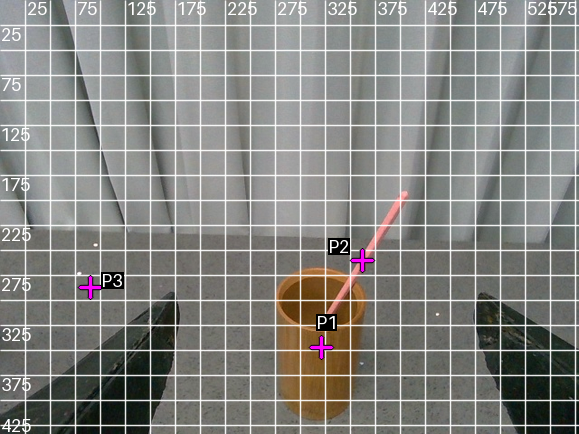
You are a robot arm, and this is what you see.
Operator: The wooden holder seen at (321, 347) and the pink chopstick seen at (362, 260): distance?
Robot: about 8.3 centimetres
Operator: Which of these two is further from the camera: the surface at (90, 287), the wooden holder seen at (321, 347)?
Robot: the surface at (90, 287)
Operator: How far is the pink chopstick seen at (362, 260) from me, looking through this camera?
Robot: about 32.1 centimetres
